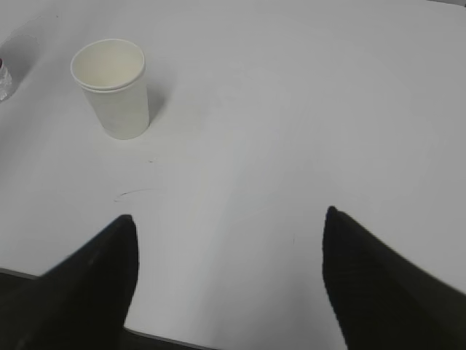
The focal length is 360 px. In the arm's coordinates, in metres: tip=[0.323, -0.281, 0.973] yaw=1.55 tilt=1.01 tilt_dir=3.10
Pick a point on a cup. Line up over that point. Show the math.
Cup: pixel (113, 87)
Going straight down, the gripper lands at: (217, 333)
Gap right in the image: about -0.100 m
Gap up in the image: about 0.197 m
Image right, in the arm's axes = (cos(yaw), sin(yaw)) = (cos(1.55), sin(1.55)) = (0.021, 1.000)
Image up, in the arm's axes = (-sin(yaw), cos(yaw)) = (-1.000, 0.021)
Move = gap right * image right + gap up * image up = -0.100 * (0.021, 1.000) + 0.197 * (-1.000, 0.021) = (-0.199, -0.096) m
New position = tip + move = (0.323, -0.281) + (-0.199, -0.096) = (0.124, -0.377) m
Distance to move = sqrt((-0.199)^2 + (-0.096)^2) = 0.221 m
Lined up to begin with (within 0.02 m)? 0.221 >= 0.02, so no
